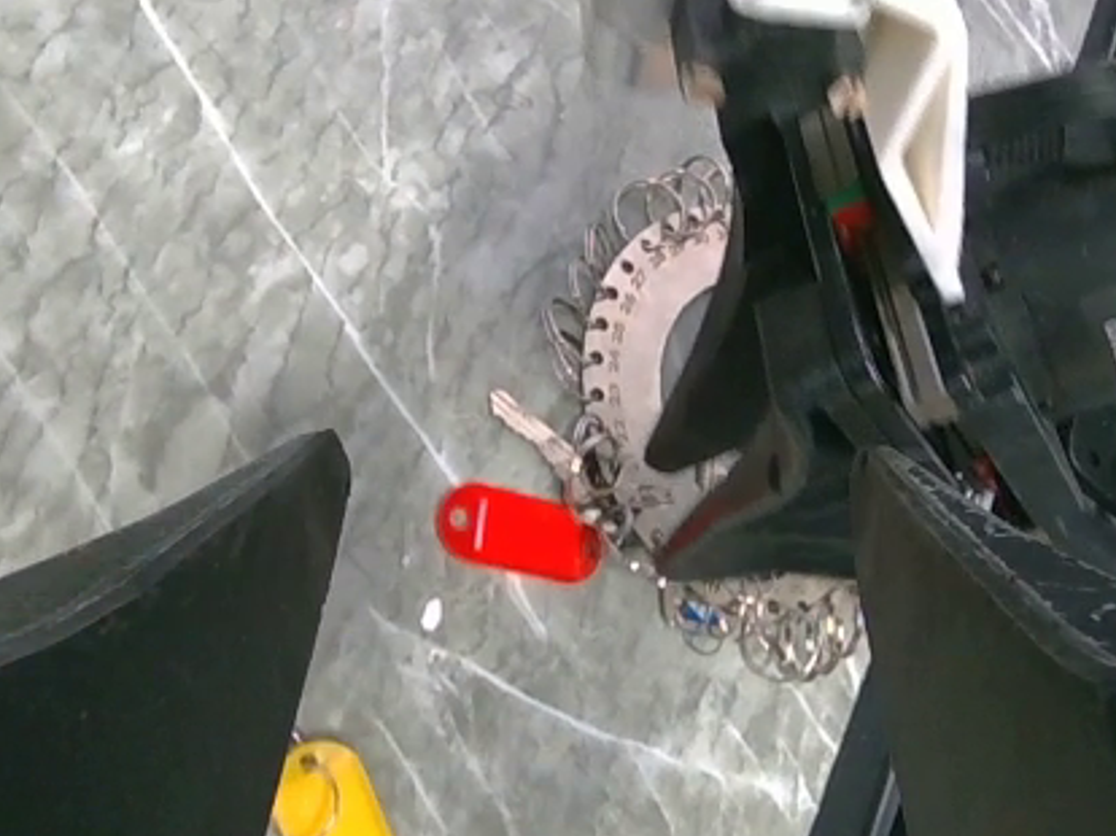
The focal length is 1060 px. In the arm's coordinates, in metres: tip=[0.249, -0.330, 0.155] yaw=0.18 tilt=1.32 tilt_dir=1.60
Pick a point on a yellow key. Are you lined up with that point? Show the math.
Yellow key: at (330, 818)
Where the gripper would land if it went straight down: (336, 595)
Offset right in the picture ≈ 0.003 m
Offset up in the picture ≈ -0.050 m
Picture right, in the arm's axes = (cos(yaw), sin(yaw)) = (cos(0.18), sin(0.18)) = (0.984, 0.179)
Picture up, in the arm's axes = (-sin(yaw), cos(yaw)) = (-0.179, 0.984)
Move = offset right * picture right + offset up * picture up = 0.003 * (0.984, 0.179) + (-0.050) * (-0.179, 0.984) = (0.012, -0.049) m
New position = tip + move = (0.249, -0.330) + (0.012, -0.049) = (0.261, -0.379) m
Distance to move = sqrt(0.012^2 + (-0.049)^2) = 0.050 m
Lined up (within 0.02 m)? 0.050 >= 0.02, so no
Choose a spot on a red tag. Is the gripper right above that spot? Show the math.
Red tag: at (491, 527)
Where the gripper would land if it went straight down: (336, 595)
Offset right in the picture ≈ 0.038 m
Offset up in the picture ≈ 0.021 m
Picture right, in the arm's axes = (cos(yaw), sin(yaw)) = (cos(0.18), sin(0.18)) = (0.984, 0.179)
Picture up, in the arm's axes = (-sin(yaw), cos(yaw)) = (-0.179, 0.984)
Move = offset right * picture right + offset up * picture up = 0.038 * (0.984, 0.179) + 0.021 * (-0.179, 0.984) = (0.034, 0.027) m
New position = tip + move = (0.249, -0.330) + (0.034, 0.027) = (0.283, -0.303) m
Distance to move = sqrt(0.034^2 + 0.027^2) = 0.043 m
Lined up (within 0.02 m)? 0.043 >= 0.02, so no
